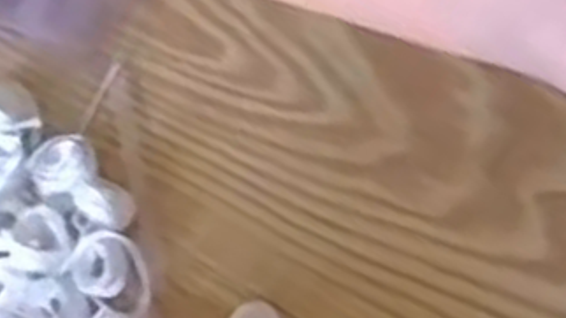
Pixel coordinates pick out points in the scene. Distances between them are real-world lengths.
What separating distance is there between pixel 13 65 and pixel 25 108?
0.075 ft

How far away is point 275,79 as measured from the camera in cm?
41.6

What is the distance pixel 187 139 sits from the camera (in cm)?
41.5

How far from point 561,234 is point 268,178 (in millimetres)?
100

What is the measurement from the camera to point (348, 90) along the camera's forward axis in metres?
0.41

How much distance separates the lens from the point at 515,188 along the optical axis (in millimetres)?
388

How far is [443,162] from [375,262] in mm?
41

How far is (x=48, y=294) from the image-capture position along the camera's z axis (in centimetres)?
38.9

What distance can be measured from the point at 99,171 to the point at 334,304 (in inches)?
3.64

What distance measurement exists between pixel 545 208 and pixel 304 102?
9.0 centimetres

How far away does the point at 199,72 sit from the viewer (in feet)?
1.39

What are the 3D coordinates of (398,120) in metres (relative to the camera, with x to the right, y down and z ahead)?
(0.039, -0.013, 0.403)

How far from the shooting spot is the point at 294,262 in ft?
1.29

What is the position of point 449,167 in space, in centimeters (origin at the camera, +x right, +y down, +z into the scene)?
(5.5, 0.3, 39.4)

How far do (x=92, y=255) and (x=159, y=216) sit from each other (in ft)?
0.09

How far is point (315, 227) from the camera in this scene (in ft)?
1.30

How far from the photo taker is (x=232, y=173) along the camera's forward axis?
40.7 centimetres

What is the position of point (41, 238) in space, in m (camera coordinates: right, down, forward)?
(-0.077, 0.026, 0.393)
